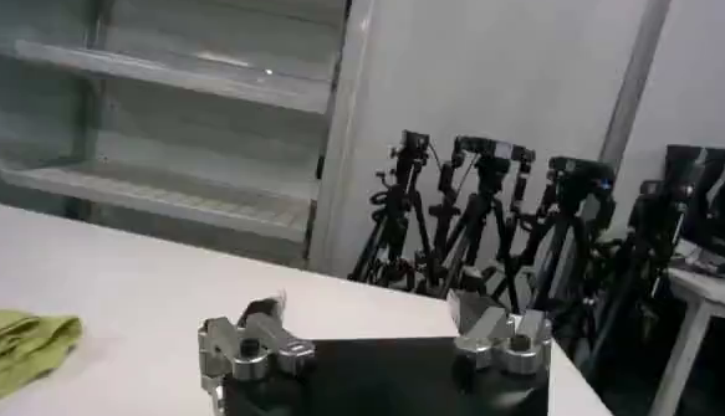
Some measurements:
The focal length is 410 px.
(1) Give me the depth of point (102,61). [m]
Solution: about 1.13 m
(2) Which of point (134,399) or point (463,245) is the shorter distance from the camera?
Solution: point (134,399)
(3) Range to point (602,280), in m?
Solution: about 1.25 m
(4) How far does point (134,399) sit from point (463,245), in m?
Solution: about 1.09 m
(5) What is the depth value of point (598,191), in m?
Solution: about 1.15 m
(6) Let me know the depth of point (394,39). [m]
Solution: about 1.57 m
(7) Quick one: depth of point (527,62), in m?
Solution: about 1.59 m
